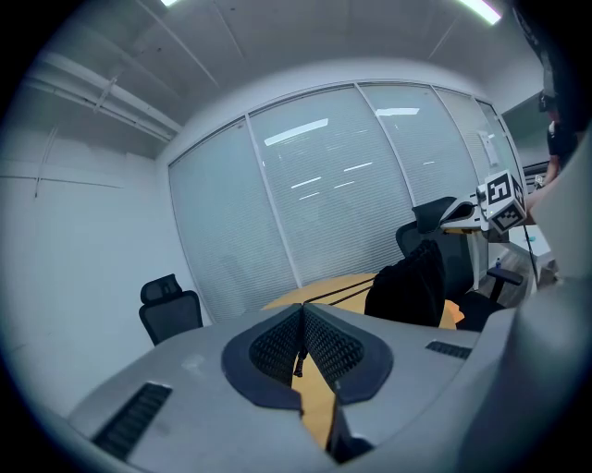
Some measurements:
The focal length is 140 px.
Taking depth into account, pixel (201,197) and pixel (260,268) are 84.5 cm apart.
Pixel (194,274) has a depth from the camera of 117.4 cm.
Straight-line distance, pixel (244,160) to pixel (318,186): 65.2 cm.
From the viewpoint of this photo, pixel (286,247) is 104.6 cm away.
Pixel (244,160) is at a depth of 103.6 cm.
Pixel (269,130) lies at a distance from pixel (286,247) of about 97.8 cm.
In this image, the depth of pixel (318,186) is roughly 98.5 cm.
